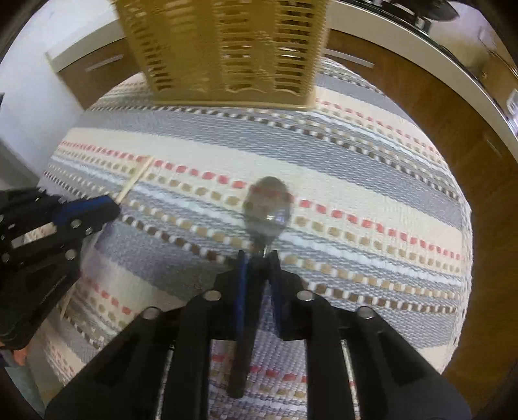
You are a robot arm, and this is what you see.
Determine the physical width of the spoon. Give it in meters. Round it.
about 0.03 meters
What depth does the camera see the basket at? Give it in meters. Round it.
about 0.12 meters
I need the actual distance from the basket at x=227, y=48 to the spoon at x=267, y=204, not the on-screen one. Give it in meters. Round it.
about 0.13 meters
